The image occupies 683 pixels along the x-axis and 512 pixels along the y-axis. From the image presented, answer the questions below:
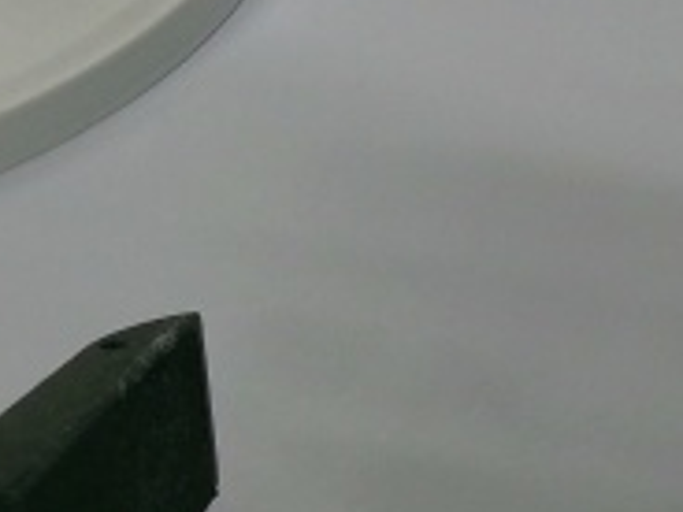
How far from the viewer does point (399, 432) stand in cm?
12.2

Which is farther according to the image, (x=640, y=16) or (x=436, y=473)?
(x=640, y=16)

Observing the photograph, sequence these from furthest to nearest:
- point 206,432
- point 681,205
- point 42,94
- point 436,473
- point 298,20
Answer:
point 298,20, point 42,94, point 681,205, point 436,473, point 206,432

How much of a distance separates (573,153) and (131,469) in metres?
0.108

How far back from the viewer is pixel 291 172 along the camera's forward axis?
159mm

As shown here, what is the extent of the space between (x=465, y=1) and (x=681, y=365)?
0.103m

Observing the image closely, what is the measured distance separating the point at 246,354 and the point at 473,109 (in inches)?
2.70

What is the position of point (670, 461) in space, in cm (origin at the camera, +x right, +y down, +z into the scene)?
(4.9, 3.1, 11.3)

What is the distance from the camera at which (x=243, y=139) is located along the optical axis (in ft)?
0.543

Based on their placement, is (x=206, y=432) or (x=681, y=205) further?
(x=681, y=205)

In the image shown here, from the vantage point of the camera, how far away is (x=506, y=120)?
0.530ft

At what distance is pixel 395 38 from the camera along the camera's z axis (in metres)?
0.181

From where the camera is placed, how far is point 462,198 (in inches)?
5.90

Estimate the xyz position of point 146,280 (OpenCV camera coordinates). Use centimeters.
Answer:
(-3.2, 0.4, 14.6)

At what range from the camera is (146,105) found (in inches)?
6.87

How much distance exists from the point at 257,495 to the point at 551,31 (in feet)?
0.388

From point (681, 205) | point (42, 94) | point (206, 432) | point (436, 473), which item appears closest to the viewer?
point (206, 432)

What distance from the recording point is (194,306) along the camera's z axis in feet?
0.465

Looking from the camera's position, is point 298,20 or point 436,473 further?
point 298,20

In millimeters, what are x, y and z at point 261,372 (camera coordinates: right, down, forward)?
(-12, 19, 132)

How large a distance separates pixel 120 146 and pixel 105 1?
0.035 meters

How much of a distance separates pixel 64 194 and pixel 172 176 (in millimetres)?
20

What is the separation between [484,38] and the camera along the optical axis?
178mm
